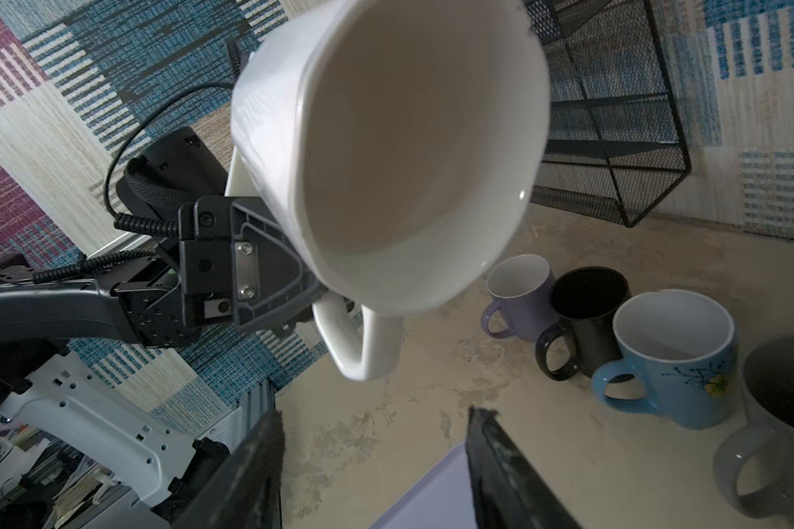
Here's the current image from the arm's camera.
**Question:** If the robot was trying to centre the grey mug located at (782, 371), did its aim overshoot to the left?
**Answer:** yes

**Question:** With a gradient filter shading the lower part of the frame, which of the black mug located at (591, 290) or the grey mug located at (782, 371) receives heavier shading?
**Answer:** the grey mug

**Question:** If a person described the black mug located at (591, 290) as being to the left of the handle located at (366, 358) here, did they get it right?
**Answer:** no

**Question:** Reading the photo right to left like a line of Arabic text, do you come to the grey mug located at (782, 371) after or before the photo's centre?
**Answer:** before

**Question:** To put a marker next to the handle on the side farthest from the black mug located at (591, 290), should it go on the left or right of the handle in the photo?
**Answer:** left

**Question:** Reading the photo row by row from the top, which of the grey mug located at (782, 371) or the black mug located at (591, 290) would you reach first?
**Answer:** the black mug

